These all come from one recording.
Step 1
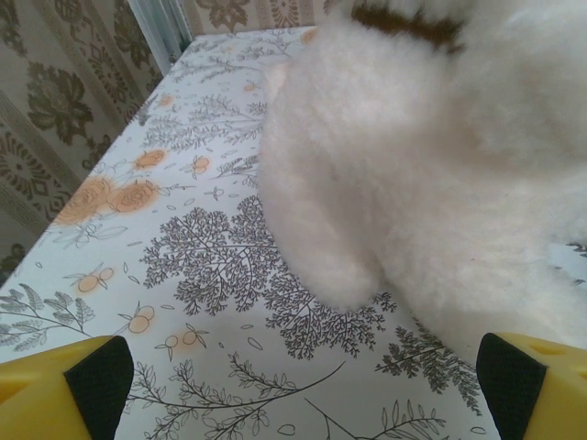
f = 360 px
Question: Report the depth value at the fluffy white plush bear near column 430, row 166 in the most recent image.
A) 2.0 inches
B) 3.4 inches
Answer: B

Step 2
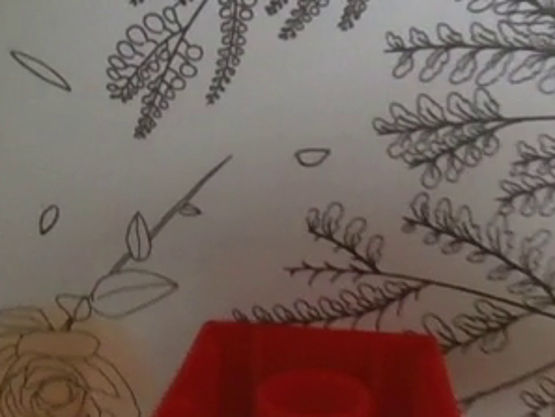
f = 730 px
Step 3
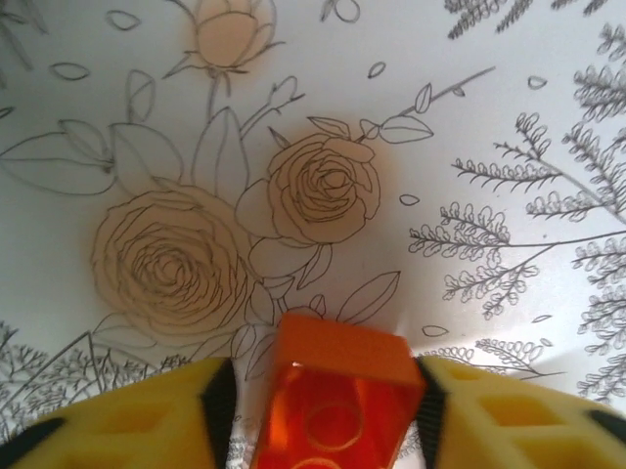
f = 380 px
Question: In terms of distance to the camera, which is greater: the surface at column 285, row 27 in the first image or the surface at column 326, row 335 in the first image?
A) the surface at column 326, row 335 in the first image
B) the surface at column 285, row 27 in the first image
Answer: B

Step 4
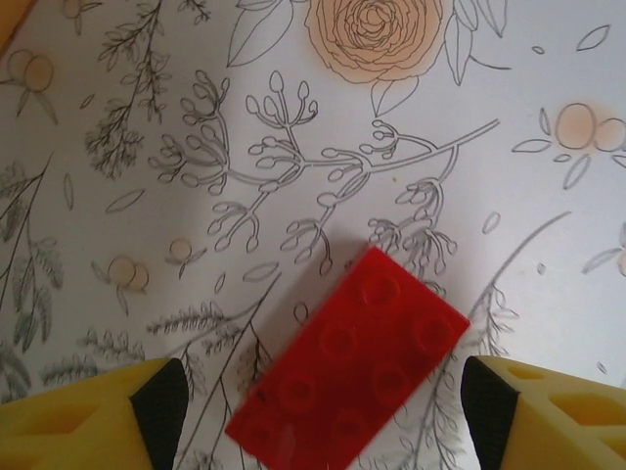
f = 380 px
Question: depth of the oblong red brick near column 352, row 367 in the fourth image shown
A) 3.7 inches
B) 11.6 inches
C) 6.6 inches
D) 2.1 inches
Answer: A

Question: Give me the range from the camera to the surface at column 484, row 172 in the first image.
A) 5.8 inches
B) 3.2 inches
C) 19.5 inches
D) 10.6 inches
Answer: B

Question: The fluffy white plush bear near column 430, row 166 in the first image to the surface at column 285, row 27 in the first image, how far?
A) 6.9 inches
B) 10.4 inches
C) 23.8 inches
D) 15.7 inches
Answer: D

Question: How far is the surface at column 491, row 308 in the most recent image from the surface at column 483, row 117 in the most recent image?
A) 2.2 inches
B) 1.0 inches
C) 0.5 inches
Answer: A

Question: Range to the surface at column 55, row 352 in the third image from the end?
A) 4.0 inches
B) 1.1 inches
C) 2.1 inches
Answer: A

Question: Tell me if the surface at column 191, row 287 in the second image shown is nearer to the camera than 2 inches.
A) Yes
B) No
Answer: B

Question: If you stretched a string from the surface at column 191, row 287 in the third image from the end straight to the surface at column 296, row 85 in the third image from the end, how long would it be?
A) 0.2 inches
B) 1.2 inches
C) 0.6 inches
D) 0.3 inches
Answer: B

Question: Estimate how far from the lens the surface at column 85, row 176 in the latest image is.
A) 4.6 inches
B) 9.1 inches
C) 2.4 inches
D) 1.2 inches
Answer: A

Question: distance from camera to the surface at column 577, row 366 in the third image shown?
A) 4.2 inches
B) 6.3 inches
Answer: A

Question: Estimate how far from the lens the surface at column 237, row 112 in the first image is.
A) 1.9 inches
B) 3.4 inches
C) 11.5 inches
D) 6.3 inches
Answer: C

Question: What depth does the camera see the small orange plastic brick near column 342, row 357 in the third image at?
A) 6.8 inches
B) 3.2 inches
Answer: B

